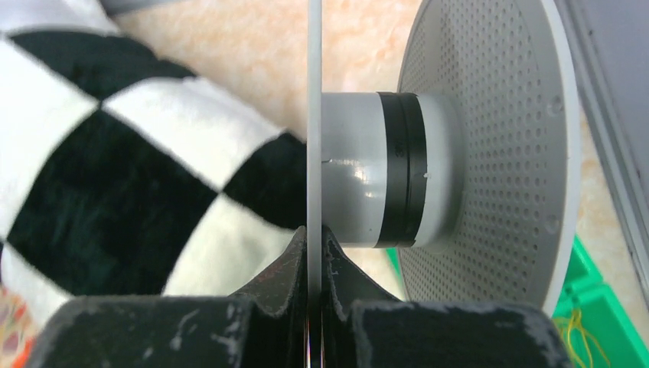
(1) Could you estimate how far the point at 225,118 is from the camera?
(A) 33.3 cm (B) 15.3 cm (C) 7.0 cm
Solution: (A) 33.3 cm
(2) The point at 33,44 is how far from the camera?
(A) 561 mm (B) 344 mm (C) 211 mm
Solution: (B) 344 mm
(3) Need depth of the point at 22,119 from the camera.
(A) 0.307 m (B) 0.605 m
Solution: (A) 0.307 m
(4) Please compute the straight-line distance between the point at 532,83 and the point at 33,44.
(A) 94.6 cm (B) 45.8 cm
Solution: (B) 45.8 cm
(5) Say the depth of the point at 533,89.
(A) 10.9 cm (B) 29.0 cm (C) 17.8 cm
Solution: (A) 10.9 cm
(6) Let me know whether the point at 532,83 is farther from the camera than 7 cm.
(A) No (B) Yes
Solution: (B) Yes
